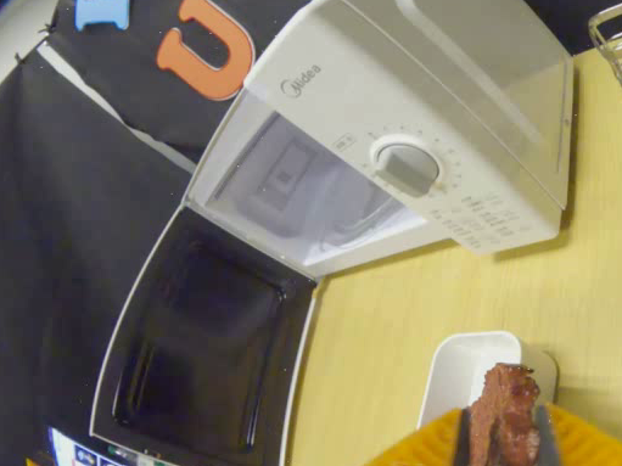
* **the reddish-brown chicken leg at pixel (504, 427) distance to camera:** 101 millimeters.
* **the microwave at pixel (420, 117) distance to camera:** 192 millimeters.
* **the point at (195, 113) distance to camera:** 958 millimeters.
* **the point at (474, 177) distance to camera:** 213 millimeters.
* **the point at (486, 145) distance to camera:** 202 millimeters.
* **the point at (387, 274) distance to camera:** 433 millimeters.
